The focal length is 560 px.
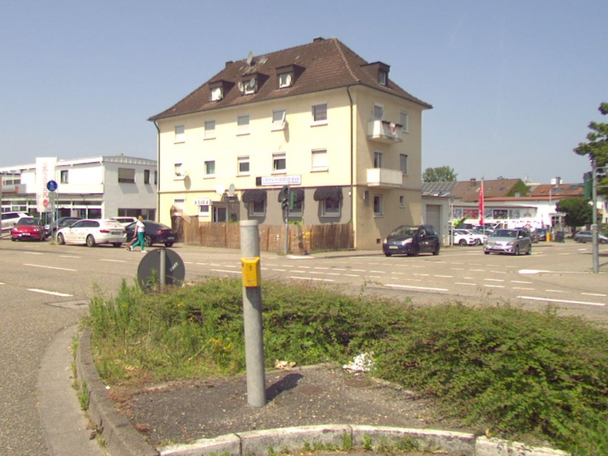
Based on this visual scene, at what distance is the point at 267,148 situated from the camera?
37.5 meters

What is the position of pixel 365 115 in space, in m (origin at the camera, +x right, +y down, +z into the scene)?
(3.66, -6.67, 34.31)

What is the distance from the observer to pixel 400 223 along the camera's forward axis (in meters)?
38.3

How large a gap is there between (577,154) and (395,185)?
509 inches

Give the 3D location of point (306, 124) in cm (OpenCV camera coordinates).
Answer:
(15, -642, 3559)

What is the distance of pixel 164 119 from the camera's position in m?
42.8

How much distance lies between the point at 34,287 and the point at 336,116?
82.7 feet

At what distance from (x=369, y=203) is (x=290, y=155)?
5.94m

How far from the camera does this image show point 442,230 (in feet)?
165

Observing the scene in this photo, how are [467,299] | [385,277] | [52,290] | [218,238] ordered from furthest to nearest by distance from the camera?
[218,238] > [385,277] > [467,299] > [52,290]

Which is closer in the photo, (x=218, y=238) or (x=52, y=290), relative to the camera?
(x=52, y=290)

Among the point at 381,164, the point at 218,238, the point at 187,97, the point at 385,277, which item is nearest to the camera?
the point at 385,277

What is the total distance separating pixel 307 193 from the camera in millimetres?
35645

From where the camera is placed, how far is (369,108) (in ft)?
114

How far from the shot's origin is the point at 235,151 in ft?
128

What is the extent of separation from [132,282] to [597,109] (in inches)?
1455

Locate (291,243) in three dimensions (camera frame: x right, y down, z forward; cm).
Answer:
(-70, 81, 3012)

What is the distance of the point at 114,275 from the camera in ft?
50.4

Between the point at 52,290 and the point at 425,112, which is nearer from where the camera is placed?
the point at 52,290

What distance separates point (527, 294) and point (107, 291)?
9.48m

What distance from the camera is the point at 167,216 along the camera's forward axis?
43.6 m

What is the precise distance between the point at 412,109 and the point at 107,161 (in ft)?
88.8

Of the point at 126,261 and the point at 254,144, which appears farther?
the point at 254,144
